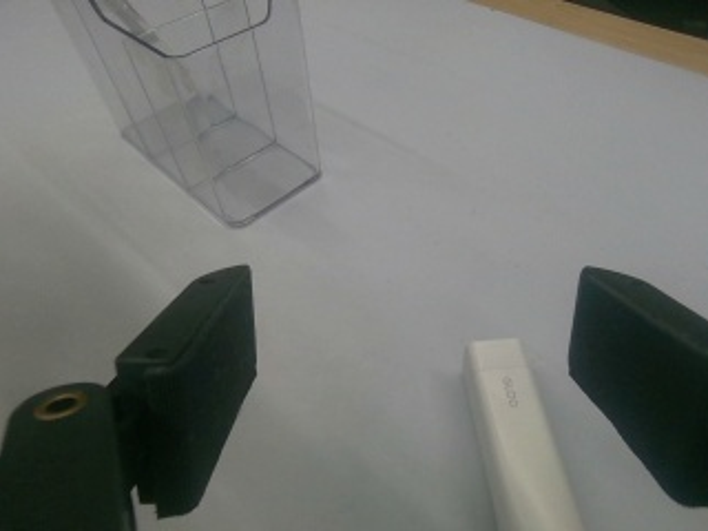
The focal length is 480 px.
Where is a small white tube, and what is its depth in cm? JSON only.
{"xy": [534, 505], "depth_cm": 12.9}
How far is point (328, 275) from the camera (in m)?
0.214
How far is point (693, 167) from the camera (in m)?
0.251
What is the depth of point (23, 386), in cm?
18.4
